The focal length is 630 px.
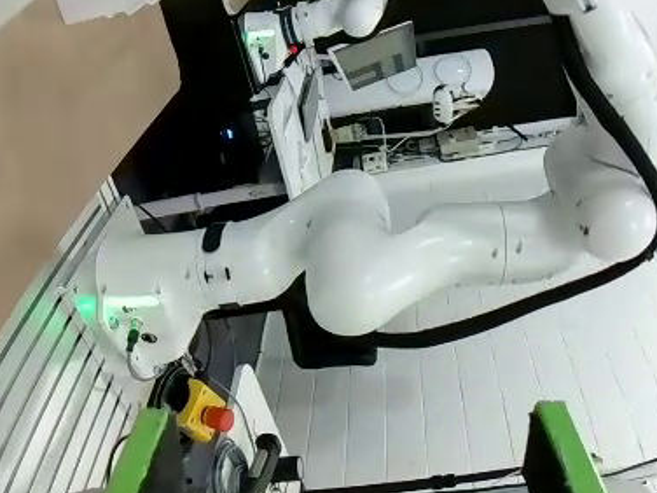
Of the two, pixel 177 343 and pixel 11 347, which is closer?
pixel 11 347

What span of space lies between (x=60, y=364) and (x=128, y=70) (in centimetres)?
36.2

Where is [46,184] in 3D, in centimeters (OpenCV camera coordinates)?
(-24.9, -5.4, 51.8)

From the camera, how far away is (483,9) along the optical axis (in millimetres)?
4528

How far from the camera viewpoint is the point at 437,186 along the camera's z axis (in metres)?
4.908

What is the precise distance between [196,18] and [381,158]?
3.505 meters

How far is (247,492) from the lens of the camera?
1015mm

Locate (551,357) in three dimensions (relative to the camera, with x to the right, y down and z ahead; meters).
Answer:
(1.164, 0.584, 3.143)

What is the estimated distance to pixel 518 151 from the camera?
16.464 ft

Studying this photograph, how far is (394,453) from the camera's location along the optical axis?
9.581ft

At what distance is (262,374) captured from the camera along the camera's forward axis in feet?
11.651

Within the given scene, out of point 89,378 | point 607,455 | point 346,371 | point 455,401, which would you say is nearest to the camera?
point 89,378

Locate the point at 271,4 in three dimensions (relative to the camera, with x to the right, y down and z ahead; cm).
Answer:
(-20.7, -85.7, 212.9)

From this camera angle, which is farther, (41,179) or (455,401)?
(455,401)

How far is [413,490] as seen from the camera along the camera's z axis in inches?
55.99

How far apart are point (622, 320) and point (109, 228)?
305.6cm

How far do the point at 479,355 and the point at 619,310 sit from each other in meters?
0.843

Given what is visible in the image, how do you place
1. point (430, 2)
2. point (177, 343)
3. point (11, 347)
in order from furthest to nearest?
point (430, 2) → point (177, 343) → point (11, 347)

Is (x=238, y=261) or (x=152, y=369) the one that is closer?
(x=238, y=261)

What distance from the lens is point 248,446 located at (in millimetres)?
1147

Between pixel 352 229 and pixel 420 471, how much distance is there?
2.364 meters

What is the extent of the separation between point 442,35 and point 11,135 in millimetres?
4630

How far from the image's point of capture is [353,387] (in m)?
3.335
